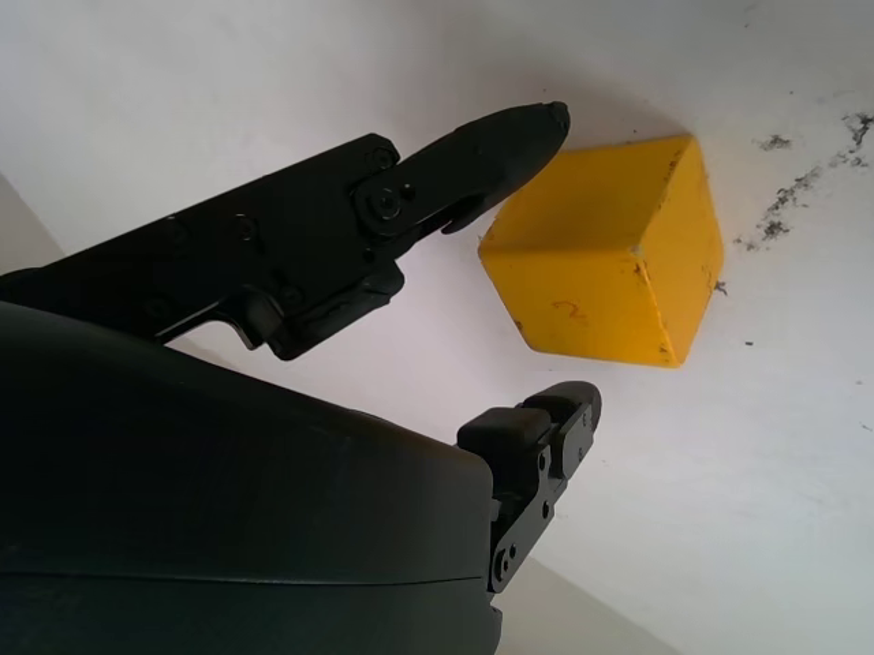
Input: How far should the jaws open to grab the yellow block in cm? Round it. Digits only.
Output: 7
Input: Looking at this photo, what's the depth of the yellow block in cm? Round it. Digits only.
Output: 13
